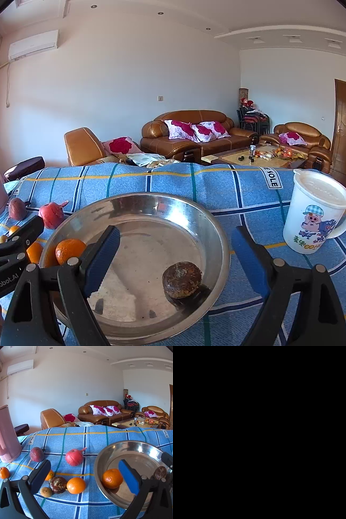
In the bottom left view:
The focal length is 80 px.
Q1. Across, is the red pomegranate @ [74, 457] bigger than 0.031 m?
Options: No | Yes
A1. Yes

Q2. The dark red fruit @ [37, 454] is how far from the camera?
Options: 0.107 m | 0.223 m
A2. 0.223 m

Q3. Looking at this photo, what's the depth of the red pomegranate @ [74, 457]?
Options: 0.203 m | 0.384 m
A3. 0.203 m

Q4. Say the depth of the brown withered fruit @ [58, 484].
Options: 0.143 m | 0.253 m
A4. 0.143 m

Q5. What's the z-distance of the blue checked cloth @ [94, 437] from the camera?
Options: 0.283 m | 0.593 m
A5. 0.283 m

